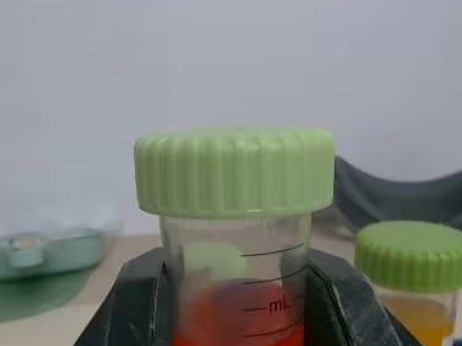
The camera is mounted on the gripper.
What's the camera's distance to the green cap @ 204,174? In centimeters, please.
7.0cm
From the image, estimate how long the green cap @ 204,174 really is. In centimeters, please.
3.1cm
What's the grasp width for the green cap @ 204,174? In centimeters, please.
1.3cm
